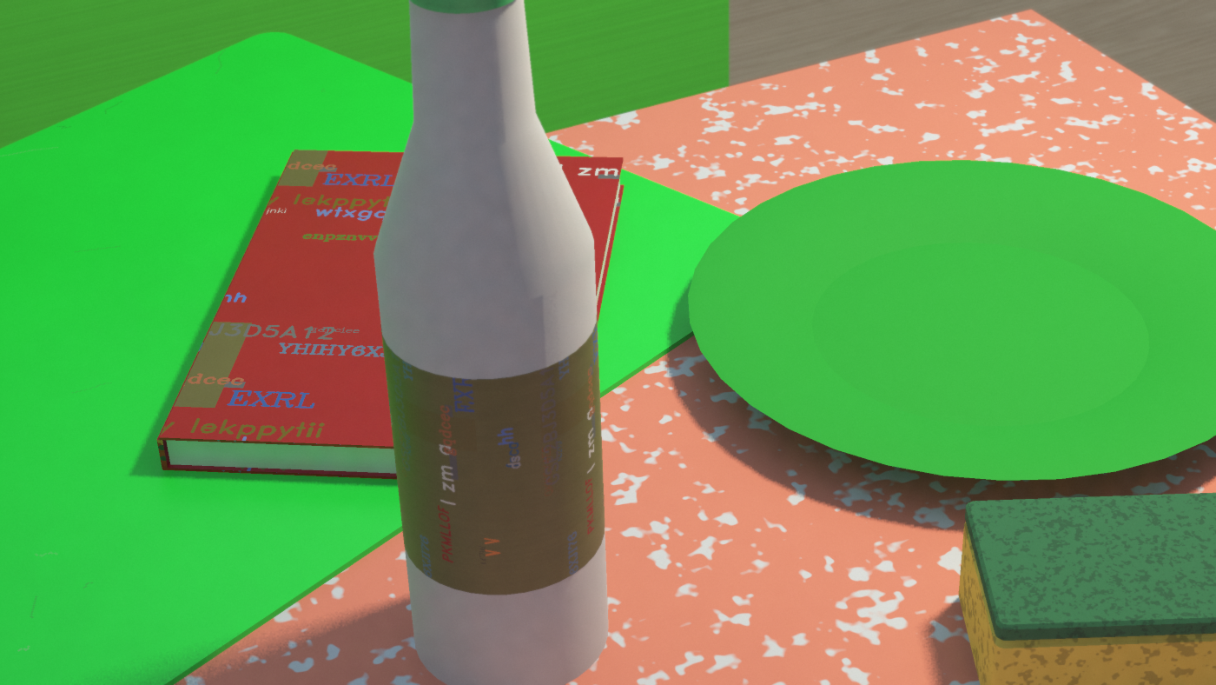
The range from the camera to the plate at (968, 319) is 77.3 centimeters.
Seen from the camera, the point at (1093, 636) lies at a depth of 58.9 centimeters.
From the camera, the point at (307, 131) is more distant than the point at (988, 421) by 20.0 centimeters.
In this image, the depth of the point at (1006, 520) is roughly 62.6 centimeters.
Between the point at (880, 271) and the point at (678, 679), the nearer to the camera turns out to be the point at (678, 679).
